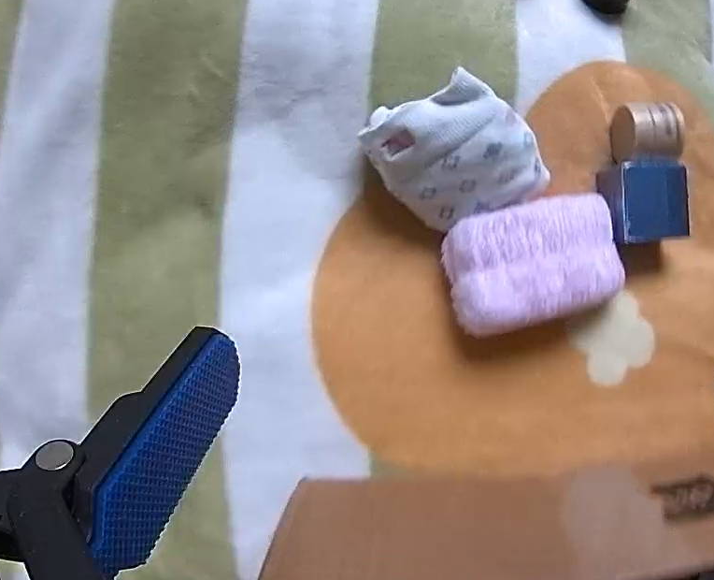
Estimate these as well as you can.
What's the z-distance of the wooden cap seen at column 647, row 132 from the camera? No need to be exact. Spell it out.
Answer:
Twenty-four centimetres.
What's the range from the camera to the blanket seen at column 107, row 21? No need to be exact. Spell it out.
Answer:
Twenty-five centimetres.
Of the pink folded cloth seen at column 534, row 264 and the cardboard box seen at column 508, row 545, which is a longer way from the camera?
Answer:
The pink folded cloth.
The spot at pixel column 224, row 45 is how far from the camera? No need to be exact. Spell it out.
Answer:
Twenty-six centimetres.
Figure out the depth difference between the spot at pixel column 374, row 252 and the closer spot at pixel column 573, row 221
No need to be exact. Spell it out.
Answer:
Four centimetres.
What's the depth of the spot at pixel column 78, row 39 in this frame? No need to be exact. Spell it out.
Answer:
Twenty-five centimetres.
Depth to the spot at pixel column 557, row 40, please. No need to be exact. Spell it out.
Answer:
Twenty-seven centimetres.
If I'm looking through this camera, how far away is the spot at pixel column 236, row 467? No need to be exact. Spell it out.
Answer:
Twenty-six centimetres.
